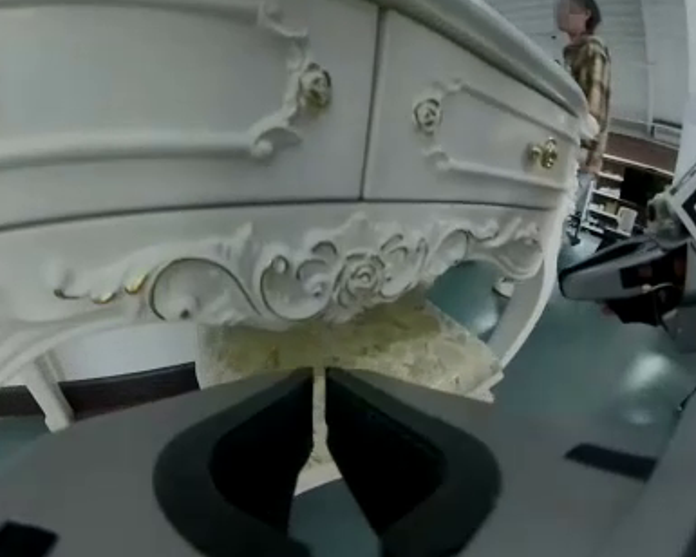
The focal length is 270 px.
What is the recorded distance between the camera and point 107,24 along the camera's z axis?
0.155 ft

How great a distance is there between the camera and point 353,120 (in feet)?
0.402

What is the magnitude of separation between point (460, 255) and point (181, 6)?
0.244m

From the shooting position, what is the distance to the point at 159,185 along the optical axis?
0.283ft

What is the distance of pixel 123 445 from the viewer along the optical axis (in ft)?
0.176

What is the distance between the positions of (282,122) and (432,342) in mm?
290

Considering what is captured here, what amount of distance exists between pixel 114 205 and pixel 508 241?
31.7 centimetres

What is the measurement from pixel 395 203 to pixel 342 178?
0.044 meters

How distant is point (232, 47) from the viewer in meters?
0.077

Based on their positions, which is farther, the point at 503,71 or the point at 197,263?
the point at 503,71

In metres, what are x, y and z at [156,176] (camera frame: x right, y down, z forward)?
(-0.072, -0.037, 0.084)

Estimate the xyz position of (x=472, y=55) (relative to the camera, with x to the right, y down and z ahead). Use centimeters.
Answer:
(9.0, -14.9, 14.3)

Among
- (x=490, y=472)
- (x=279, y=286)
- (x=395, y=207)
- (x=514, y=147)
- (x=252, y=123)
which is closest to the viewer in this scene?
(x=490, y=472)

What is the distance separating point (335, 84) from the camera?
0.356 ft

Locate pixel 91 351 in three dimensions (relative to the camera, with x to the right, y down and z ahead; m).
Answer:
(-0.547, 0.180, 0.449)

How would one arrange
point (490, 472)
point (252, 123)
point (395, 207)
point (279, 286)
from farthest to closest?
point (395, 207)
point (279, 286)
point (252, 123)
point (490, 472)

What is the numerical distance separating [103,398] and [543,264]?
97.8 cm

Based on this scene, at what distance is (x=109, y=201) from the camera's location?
77 millimetres

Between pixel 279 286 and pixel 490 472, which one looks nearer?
pixel 490 472

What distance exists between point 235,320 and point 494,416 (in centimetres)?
12.3

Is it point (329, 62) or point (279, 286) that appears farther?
point (279, 286)

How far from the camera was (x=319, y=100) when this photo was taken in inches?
4.23

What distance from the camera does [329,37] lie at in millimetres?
95
